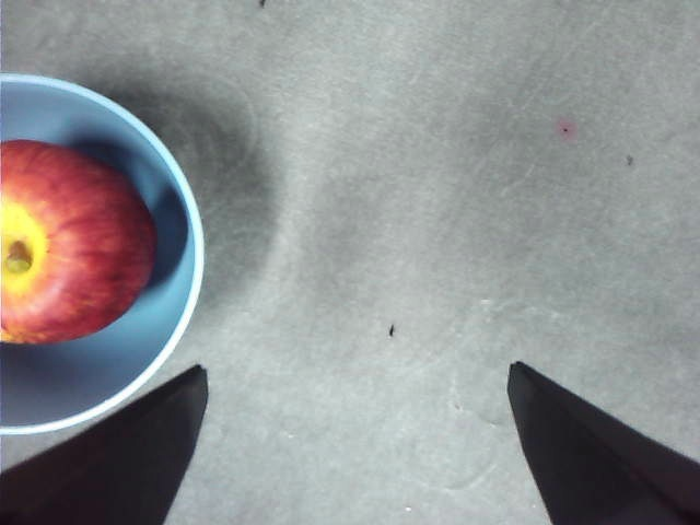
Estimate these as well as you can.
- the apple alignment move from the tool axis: 9.2 cm to the left and 2.3 cm up.
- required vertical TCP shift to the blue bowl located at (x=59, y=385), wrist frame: 4.1 cm down.
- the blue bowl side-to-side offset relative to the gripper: 11.6 cm to the left.
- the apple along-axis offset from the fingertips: 5.1 cm.
